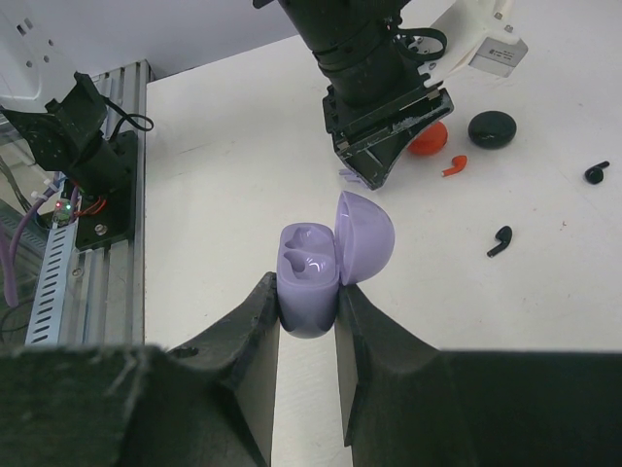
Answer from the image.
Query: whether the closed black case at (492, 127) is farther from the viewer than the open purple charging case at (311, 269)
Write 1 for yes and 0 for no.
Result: 1
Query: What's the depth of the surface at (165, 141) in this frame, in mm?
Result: 531 mm
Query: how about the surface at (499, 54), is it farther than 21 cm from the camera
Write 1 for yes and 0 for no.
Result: 1
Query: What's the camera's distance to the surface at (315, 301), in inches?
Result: 5 in
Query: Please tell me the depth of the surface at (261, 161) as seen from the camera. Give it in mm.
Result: 469 mm
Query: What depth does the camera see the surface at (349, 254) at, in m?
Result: 0.12 m
